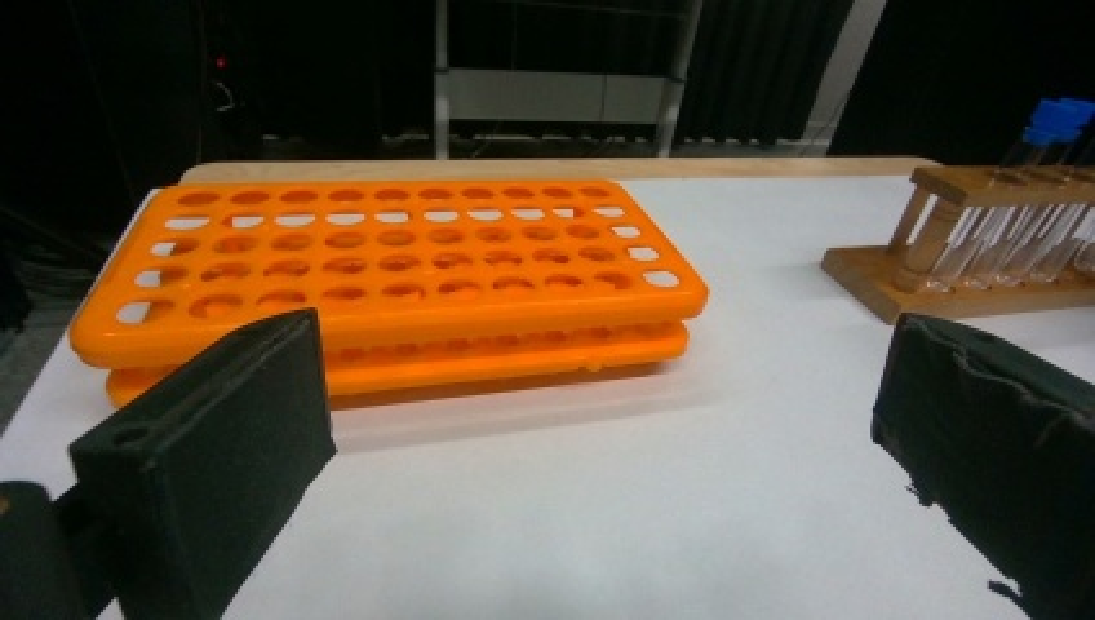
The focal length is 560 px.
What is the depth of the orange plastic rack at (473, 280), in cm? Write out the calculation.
True span ≈ 24.2 cm
Opposite edges: (92, 296), (696, 275)
Span in the image = √((696 − 92)² + (296 − 275)²) = 604 px
Depth = focal length × true span / span in the image = 560 × 24.2 / 604 = 22.4 cm
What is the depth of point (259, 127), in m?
1.818
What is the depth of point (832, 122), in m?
2.668
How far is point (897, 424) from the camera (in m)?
0.085
